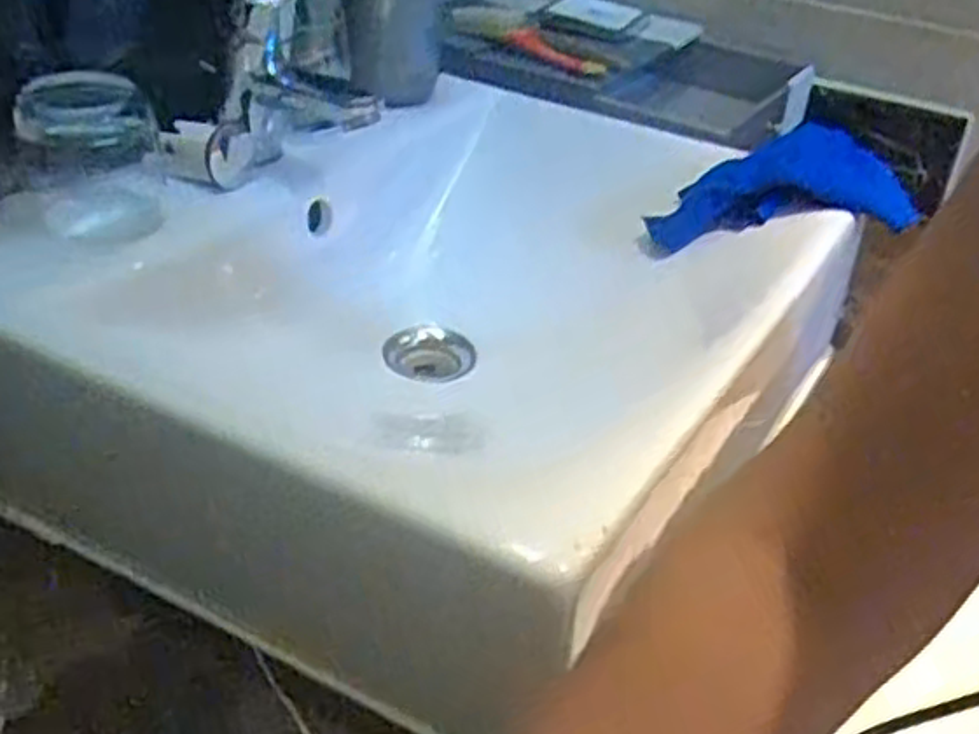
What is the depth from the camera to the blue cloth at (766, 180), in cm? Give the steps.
Opposite edges: (644, 224), (911, 198)
Actual size parallel to the image plane ~ 18.0 cm
Size in the image = sqrt((911 - 644)**2 + (224 - 198)**2) = 268 px
Focal length ~ 1000 px
Distance from the camera = focal length * actual size / size in the image = 1000 * 18.0 / 268 = 67.2 cm
